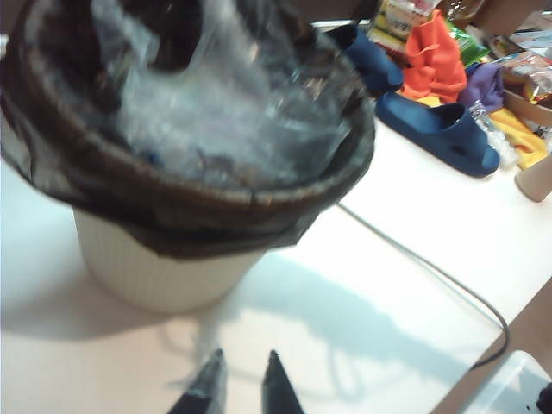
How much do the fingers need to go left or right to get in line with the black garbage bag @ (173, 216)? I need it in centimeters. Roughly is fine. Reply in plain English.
Measured left/right from the fingertips, the black garbage bag @ (173, 216) sits 5 centimeters left.
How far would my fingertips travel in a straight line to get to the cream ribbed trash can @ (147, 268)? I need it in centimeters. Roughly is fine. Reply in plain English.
The Euclidean distance from the gripper fingertips to the cream ribbed trash can @ (147, 268) is 25 centimeters.
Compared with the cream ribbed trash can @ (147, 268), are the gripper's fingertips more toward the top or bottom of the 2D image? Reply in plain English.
The gripper's fingertips are nearer the bottom of the 2D image than the cream ribbed trash can @ (147, 268).
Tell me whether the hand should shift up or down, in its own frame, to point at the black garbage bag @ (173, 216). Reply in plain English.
In the tool frame, the vertical direction toward the black garbage bag @ (173, 216) is down.
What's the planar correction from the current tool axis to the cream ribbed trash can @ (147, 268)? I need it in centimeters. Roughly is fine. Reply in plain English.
To center the cream ribbed trash can @ (147, 268) on the tool axis, the gripper moves 10 centimeters left and 12 centimeters down.
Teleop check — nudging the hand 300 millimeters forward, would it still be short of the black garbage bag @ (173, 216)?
Nope.
